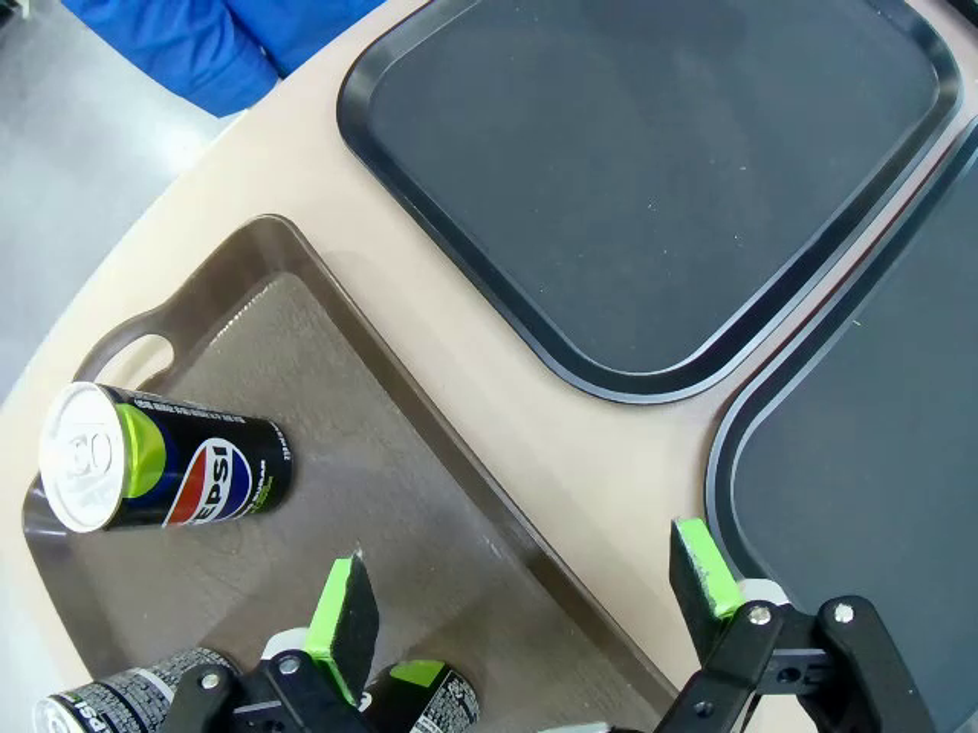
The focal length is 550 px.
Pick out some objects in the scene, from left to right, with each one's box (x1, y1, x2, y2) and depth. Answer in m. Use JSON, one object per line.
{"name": "brown plastic tray", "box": [23, 215, 675, 733], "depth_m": 0.271}
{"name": "black Pepsi can", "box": [40, 382, 293, 531], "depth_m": 0.144}
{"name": "black tray", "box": [338, 0, 958, 403], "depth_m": 0.247}
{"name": "black tray", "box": [706, 125, 978, 730], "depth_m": 0.214}

